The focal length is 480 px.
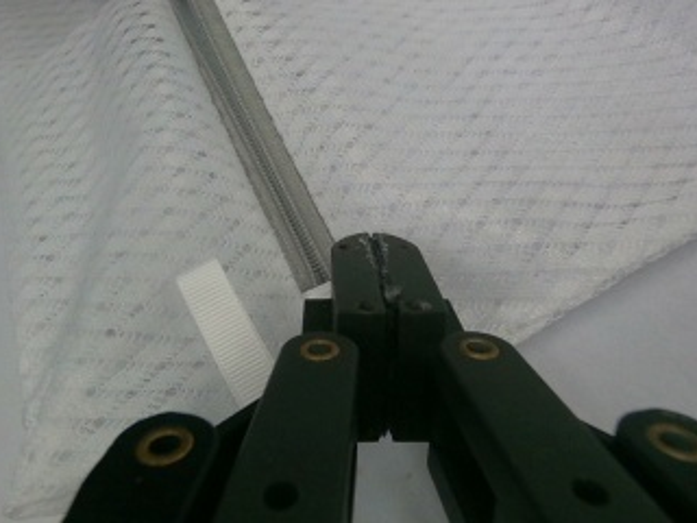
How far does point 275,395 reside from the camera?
0.059 metres

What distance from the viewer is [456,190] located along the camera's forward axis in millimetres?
111

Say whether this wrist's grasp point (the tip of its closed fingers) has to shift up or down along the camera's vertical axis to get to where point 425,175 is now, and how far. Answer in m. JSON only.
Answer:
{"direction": "up", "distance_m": 0.027}

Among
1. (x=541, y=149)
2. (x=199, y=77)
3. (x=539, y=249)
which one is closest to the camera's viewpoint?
(x=539, y=249)

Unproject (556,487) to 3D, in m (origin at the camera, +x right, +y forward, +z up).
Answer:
(0.020, 0.046, -0.022)

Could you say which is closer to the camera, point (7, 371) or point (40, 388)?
point (40, 388)

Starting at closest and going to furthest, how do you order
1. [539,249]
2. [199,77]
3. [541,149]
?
[539,249] < [541,149] < [199,77]

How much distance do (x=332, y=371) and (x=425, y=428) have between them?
0.023 m

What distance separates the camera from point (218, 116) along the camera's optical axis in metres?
0.140

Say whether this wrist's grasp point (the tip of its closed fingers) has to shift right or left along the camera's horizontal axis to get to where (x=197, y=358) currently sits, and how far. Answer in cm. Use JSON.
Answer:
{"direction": "left", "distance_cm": 3.8}

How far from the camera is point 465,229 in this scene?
0.100 m

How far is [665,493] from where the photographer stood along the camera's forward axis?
5.0cm

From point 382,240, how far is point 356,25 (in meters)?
0.097

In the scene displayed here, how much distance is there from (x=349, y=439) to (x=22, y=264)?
110 mm

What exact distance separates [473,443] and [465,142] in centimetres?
9.1

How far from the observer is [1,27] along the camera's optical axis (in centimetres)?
19.5

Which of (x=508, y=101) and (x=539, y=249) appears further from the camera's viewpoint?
(x=508, y=101)

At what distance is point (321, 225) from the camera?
10.9 cm

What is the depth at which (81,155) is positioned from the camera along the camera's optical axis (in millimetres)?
140

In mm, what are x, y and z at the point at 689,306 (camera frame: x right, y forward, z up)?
(72, 100, -9)

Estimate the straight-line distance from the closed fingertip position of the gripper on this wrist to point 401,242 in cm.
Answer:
2.3

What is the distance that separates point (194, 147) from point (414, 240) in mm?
65

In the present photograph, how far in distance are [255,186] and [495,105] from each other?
0.071 metres

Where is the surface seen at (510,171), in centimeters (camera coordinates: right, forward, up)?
(4.2, 12.2, 2.3)

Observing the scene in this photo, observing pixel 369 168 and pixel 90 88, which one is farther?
pixel 90 88

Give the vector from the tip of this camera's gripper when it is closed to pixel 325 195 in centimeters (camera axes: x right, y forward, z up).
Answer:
(-1.3, 0.1, 2.2)

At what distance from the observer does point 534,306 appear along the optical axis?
0.096m
